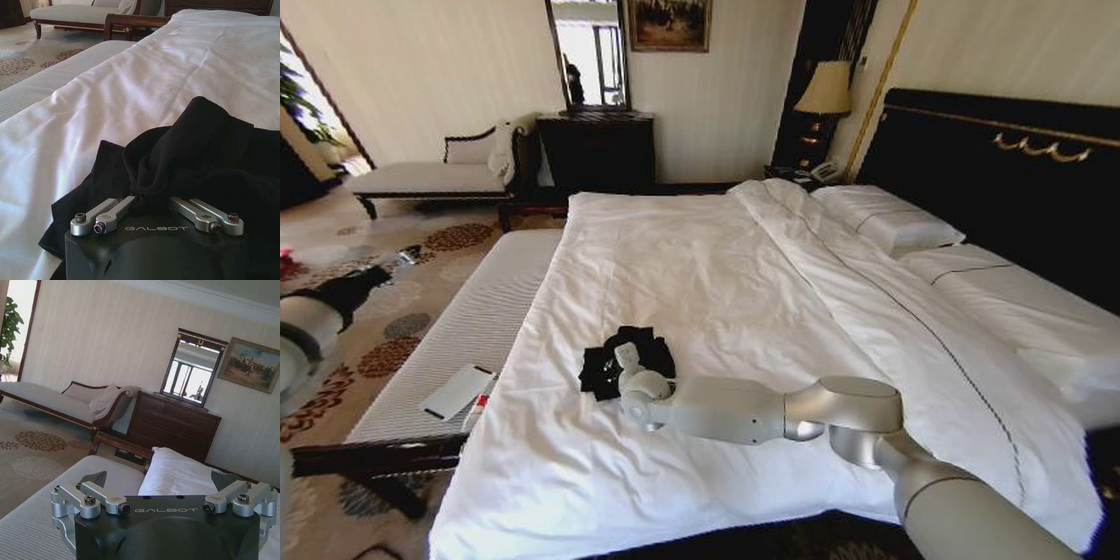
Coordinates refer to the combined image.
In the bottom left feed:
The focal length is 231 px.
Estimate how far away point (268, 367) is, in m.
3.26
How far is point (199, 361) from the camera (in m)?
3.38
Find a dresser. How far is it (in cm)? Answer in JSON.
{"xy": [171, 423], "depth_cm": 313.8}
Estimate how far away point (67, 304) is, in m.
3.58
